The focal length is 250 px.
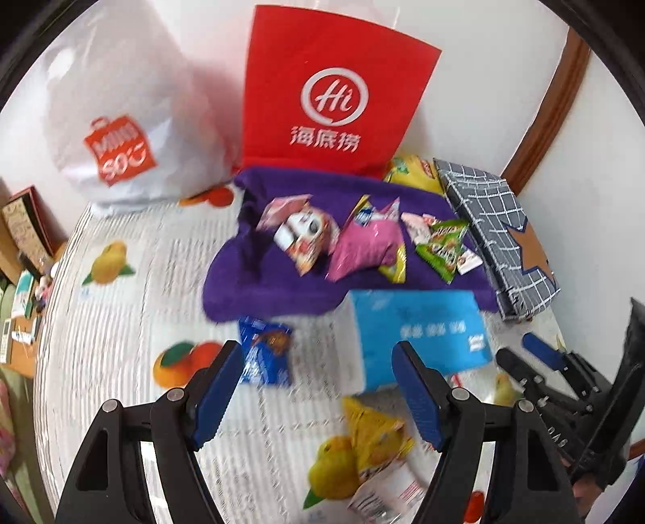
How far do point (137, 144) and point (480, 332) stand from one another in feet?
1.43

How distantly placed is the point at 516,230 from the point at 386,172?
0.34 metres

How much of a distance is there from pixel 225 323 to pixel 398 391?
187mm

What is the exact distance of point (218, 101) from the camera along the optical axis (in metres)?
0.31

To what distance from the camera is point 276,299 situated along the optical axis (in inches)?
8.64

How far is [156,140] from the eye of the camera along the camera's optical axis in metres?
0.20

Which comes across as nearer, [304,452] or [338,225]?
[304,452]

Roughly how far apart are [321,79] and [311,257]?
0.22 meters

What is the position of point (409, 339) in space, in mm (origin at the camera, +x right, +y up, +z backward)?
(77, -50, -194)

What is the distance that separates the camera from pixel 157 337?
204mm

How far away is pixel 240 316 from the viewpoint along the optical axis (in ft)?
0.74

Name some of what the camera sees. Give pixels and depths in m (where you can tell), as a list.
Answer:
- white plastic bag [120,120]
- purple towel [281,290]: 0.222 m
- blue packet [264,356]: 0.206 m
- blue tissue pack [419,334]: 0.198 m
- grey checked box [500,233]: 0.396 m
- yellow packet [374,443]: 0.159 m

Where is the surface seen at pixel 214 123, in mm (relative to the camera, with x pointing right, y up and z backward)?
(-142, 214, -269)

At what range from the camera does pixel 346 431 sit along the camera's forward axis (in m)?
0.20

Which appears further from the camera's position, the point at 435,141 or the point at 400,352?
the point at 435,141

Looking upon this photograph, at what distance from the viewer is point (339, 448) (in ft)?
0.61

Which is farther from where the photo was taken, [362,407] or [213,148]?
[213,148]

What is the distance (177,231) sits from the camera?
0.908 feet
